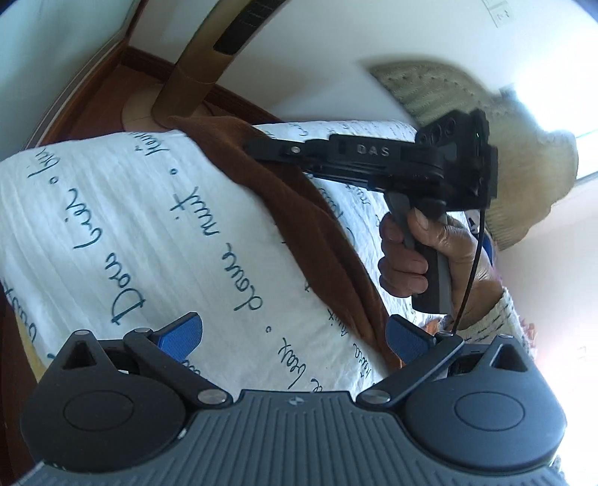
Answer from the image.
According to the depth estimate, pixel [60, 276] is 10.9 cm from the camera.
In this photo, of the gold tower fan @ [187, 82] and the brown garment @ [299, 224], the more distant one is the gold tower fan.
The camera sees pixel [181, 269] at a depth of 16.2 cm.
